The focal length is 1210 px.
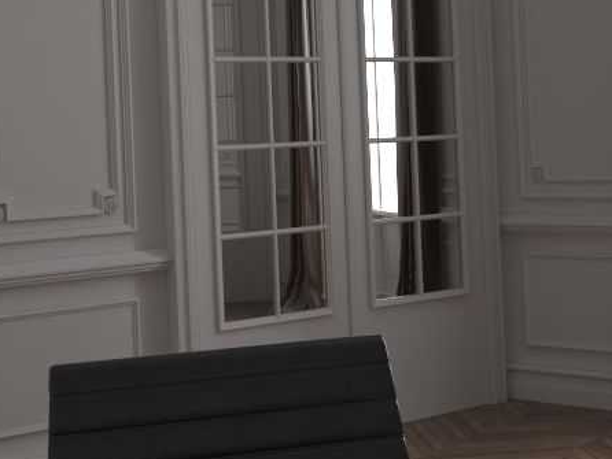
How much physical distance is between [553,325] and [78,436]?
12.7 feet

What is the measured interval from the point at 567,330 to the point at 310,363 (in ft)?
12.0

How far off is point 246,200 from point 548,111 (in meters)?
1.44

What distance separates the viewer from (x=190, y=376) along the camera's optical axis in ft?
5.60

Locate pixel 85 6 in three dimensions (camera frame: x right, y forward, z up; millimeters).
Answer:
(-779, 4308, 793)

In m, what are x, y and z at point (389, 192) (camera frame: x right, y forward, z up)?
(0.34, 5.00, 0.15)

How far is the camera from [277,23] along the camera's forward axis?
4677 millimetres

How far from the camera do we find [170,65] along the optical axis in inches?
174

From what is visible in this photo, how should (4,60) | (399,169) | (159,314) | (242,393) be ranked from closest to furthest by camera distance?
(242,393) → (4,60) → (159,314) → (399,169)

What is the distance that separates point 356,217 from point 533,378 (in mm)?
1141

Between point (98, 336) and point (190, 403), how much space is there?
276cm

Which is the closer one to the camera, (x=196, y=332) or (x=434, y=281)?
(x=196, y=332)

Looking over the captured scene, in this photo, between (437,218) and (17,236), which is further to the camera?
(437,218)

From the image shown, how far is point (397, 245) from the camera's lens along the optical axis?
5.04 metres

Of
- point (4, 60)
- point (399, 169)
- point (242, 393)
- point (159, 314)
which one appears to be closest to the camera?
point (242, 393)

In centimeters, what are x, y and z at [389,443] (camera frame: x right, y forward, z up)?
(12, 174, -30)

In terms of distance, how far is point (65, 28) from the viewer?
168 inches

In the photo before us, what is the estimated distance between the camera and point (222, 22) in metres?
4.55

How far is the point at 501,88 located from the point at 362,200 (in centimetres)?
91

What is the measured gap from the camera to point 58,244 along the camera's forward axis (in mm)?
4307

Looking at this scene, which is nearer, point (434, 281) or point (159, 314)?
point (159, 314)

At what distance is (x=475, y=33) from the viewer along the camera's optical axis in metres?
5.19

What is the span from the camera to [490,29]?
5.22 meters
